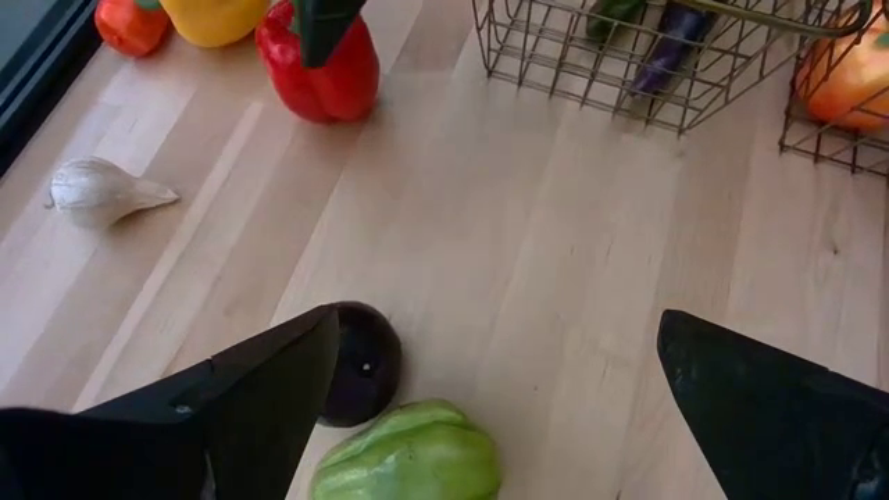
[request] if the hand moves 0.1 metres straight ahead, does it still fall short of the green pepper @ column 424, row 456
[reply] nope
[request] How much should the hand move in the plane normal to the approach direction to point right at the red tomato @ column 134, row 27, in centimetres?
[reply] 24.9 centimetres to the left and 10.3 centimetres up
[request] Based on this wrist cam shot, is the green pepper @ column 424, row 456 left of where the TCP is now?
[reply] yep
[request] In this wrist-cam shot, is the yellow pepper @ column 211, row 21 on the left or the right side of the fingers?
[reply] left
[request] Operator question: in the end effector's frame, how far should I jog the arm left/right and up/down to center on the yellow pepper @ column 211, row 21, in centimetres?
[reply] 18.3 centimetres to the left and 10.5 centimetres up
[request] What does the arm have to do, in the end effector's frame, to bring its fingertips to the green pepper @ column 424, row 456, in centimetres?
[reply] 2.2 centimetres to the left, 11.0 centimetres down and 7.4 centimetres forward
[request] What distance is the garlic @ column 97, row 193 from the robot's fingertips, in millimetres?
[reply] approx. 289 millimetres
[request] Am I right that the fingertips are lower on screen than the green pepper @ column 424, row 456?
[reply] nope
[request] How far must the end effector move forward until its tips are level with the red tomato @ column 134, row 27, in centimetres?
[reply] approx. 27.7 centimetres
